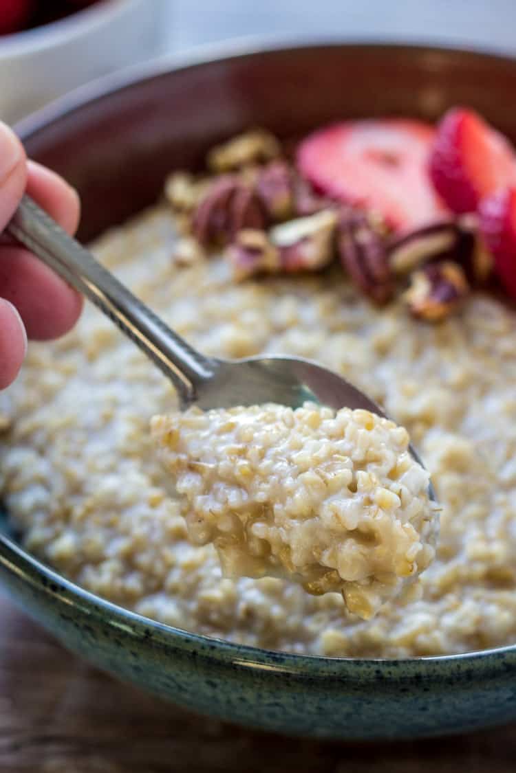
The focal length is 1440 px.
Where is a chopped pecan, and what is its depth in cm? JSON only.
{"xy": [443, 248], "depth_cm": 39.0}
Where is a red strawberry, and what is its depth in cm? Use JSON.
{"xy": [374, 167], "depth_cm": 42.2}
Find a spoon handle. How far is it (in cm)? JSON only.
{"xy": [110, 297], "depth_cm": 30.5}
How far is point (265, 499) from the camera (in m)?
0.275
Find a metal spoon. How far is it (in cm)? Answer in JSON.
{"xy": [173, 347], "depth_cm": 30.4}
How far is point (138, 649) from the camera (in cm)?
27.5
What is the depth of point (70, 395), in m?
0.361
